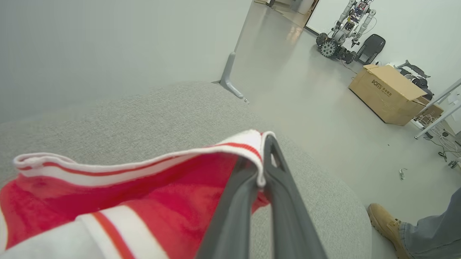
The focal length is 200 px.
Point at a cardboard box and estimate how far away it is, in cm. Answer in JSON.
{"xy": [391, 95], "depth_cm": 171.1}
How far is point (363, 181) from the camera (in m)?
1.074
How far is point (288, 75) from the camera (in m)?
1.755
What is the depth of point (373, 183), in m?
1.098
